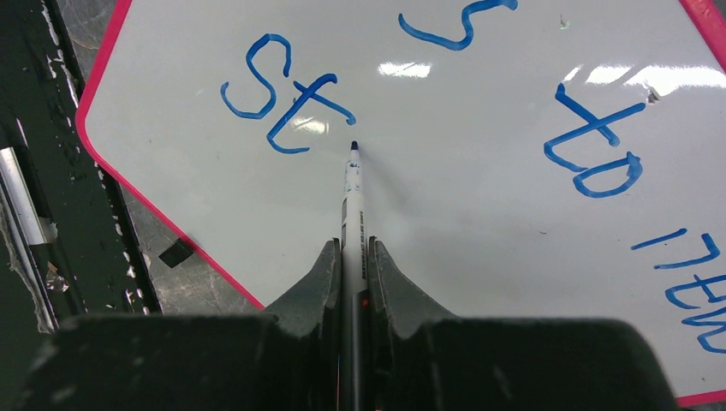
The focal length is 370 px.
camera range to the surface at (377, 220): 0.20 m.
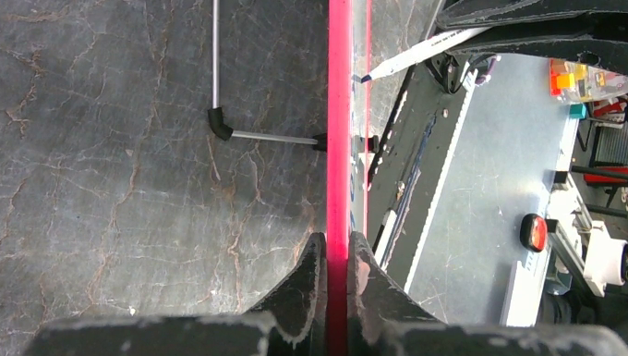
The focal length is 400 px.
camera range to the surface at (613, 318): 0.86 m.
